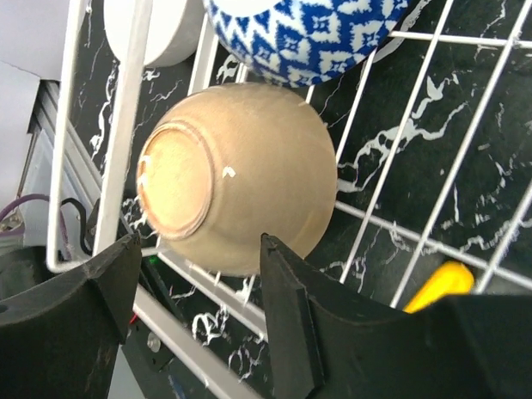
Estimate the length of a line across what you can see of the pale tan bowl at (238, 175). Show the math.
Actual span ≈ 10.3 cm
Edge pixels: (143, 211), (332, 146)
Span in pixels = sqrt((332 - 143)^2 + (211 - 146)^2) = 200 px
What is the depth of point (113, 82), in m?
0.42
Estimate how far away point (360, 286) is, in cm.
23.2
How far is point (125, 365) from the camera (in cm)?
43.4
